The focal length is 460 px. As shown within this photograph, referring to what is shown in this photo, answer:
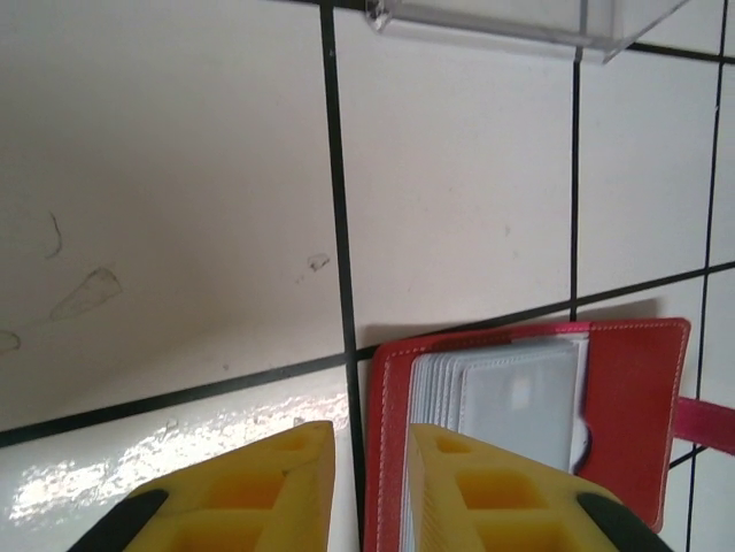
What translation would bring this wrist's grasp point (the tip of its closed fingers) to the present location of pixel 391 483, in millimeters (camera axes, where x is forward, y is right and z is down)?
(48, 7, 30)

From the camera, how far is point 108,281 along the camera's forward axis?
0.105 meters

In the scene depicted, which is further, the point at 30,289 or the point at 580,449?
the point at 580,449

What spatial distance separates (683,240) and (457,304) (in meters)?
0.137

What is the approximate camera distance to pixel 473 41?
14.4 centimetres

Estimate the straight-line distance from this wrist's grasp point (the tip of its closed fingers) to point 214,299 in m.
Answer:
0.055

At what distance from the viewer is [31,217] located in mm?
97

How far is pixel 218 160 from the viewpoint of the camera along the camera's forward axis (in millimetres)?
113

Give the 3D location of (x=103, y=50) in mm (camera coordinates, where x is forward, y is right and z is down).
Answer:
(99, -58, -50)

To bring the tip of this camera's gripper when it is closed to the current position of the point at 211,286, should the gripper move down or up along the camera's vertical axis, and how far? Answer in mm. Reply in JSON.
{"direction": "up", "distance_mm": 32}

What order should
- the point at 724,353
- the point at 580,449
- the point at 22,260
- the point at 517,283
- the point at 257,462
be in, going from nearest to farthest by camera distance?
the point at 257,462 → the point at 22,260 → the point at 517,283 → the point at 580,449 → the point at 724,353

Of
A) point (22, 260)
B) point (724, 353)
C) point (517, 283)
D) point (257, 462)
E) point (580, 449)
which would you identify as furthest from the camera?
point (724, 353)

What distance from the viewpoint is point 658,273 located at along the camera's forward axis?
20.8 cm

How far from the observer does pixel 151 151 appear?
106mm

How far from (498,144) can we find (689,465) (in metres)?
0.217

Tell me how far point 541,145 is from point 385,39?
7.0 cm

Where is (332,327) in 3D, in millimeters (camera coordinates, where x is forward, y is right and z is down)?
(134, -10, 14)

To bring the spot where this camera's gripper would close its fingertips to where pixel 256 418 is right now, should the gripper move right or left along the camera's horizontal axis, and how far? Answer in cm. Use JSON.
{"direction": "left", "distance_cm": 3.2}

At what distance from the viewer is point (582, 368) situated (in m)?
0.180

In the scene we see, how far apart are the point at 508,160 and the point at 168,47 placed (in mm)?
109

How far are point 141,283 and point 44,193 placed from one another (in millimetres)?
28

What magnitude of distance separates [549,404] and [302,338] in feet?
0.311

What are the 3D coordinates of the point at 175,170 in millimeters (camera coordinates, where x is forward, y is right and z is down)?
(109, -46, -26)

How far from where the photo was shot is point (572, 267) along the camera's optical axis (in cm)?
17.9

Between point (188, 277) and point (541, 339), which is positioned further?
point (541, 339)

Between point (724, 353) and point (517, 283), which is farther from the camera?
point (724, 353)

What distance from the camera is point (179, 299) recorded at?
0.371 ft
